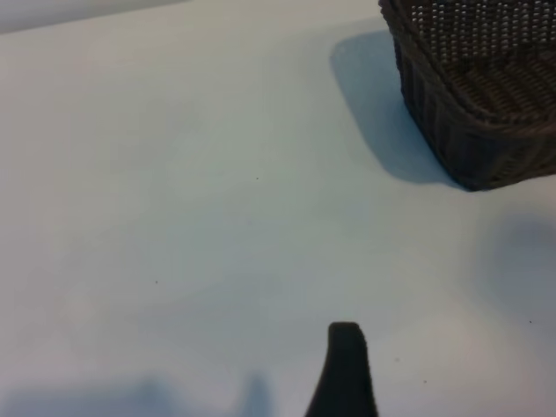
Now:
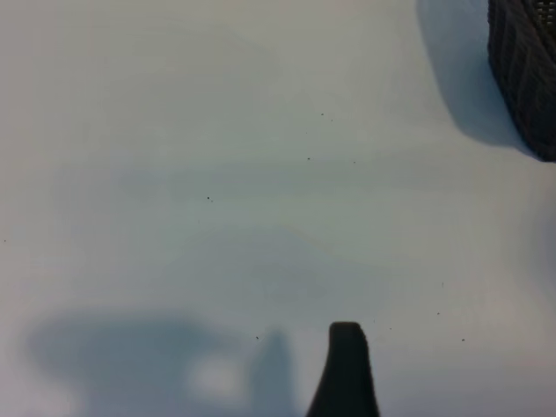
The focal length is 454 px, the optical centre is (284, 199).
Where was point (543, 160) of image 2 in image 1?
[470, 191]
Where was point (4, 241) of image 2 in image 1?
out of view
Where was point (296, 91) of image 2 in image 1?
[232, 159]
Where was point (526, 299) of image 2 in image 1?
[477, 329]
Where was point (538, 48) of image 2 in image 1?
[444, 95]
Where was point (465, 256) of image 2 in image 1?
[416, 297]
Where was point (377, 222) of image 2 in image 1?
[330, 278]
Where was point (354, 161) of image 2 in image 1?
[298, 221]
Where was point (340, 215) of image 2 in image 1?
[294, 277]
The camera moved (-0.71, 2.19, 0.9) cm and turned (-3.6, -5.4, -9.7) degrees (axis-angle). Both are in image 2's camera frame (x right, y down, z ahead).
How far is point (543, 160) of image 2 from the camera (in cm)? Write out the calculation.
Match in image 1: (470, 191)
Lens distortion: small
Corrected for the turn = (470, 191) rotated by (3.6, 5.4, 9.7) degrees = (523, 198)
Disparity in y = 198 - 160 = 38 px
Pixels from centre = 198 - 199 = -1 px
Depth = (focal length · move down - pixels from centre · move ahead) / disparity = (454 · 2.19 - (-1) · 0.9) / 38 = (994.26 - (-0.9)) / 38 = 995.16 / 38 = 26.2 cm
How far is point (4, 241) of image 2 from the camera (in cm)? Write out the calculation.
Match in image 1: out of view, so can't triangulate
Estimated depth ≈ 23.7 cm
